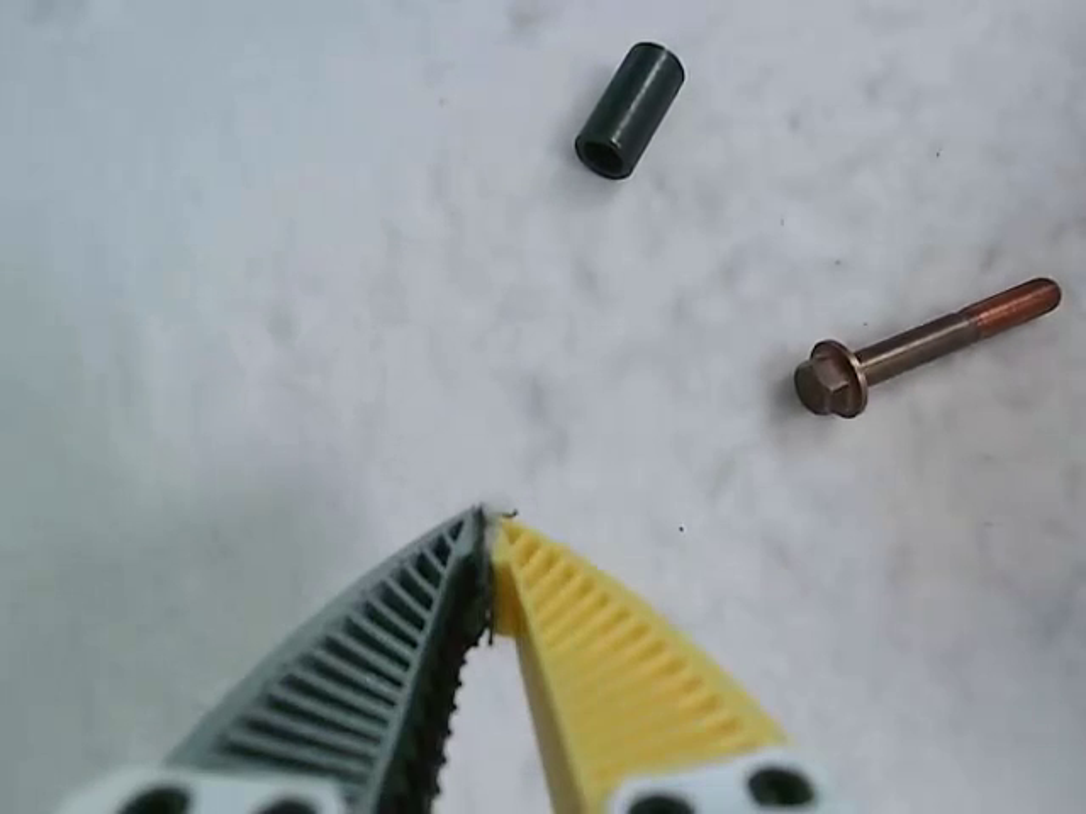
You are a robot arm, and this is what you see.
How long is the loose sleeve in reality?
close to 3.5 cm
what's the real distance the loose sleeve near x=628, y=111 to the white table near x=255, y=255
Best guess: 10.0 cm.
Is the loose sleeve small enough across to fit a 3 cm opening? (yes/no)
yes
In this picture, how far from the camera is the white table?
I'd say 19.4 cm.
